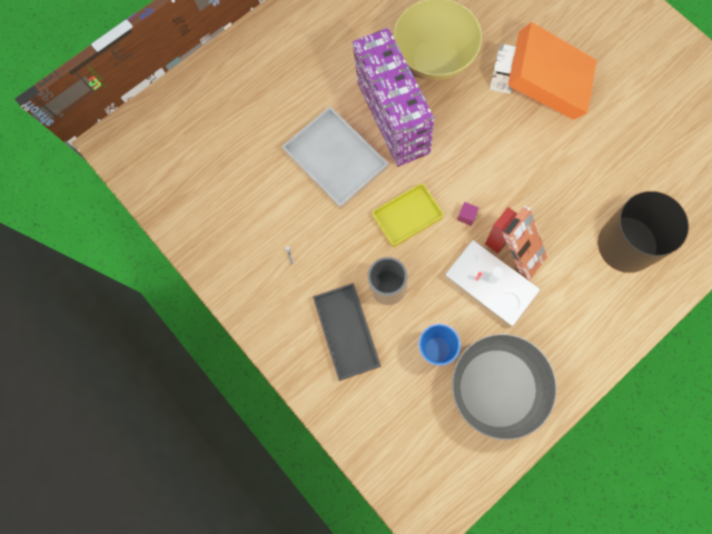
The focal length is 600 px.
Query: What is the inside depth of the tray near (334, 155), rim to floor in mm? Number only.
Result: 18
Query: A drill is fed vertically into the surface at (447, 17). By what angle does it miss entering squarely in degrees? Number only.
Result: 63
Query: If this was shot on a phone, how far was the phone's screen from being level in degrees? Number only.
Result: 15
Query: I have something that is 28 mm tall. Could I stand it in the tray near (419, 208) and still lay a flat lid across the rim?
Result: No
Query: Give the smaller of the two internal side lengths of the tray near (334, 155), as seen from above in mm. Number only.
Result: 122
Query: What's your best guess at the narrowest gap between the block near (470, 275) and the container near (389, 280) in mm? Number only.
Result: 72
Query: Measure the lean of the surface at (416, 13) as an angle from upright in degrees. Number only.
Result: 21
